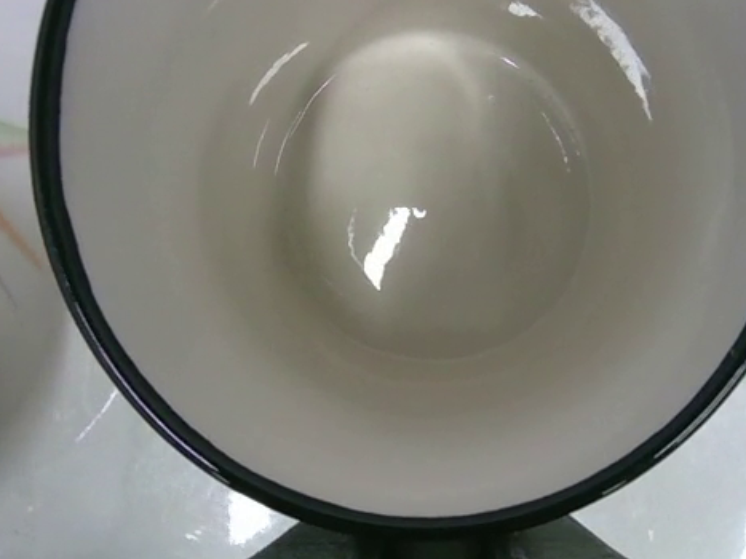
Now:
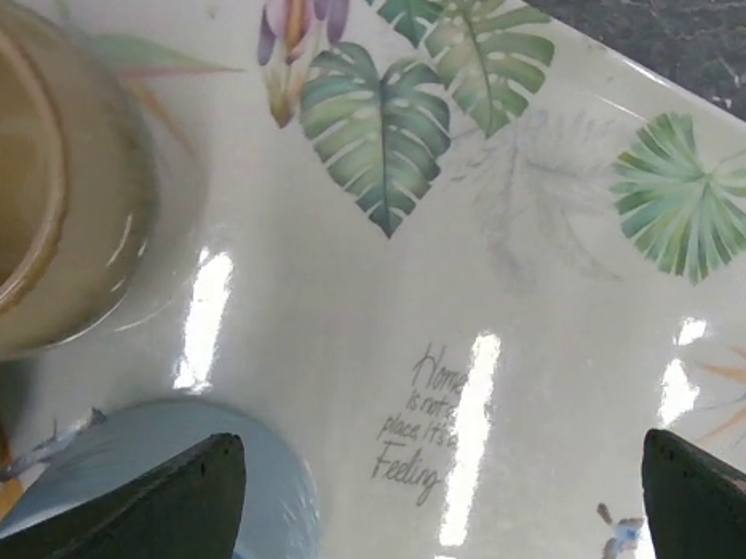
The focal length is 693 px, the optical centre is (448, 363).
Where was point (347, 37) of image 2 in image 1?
hidden
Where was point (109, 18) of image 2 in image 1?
out of view
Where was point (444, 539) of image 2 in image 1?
out of view
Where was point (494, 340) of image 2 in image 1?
hidden
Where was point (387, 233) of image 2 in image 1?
hidden
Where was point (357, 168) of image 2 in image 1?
hidden
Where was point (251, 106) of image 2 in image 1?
hidden
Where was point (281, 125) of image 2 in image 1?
hidden
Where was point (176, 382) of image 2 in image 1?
out of view
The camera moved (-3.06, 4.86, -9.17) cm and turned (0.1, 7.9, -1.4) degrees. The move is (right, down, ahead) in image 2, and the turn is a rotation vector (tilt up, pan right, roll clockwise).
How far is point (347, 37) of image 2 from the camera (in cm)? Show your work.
Same point in image 1: hidden, so can't triangulate
Depth ≈ 25.1 cm
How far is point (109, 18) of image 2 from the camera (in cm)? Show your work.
Same point in image 1: out of view, so can't triangulate
Depth ≈ 23.5 cm
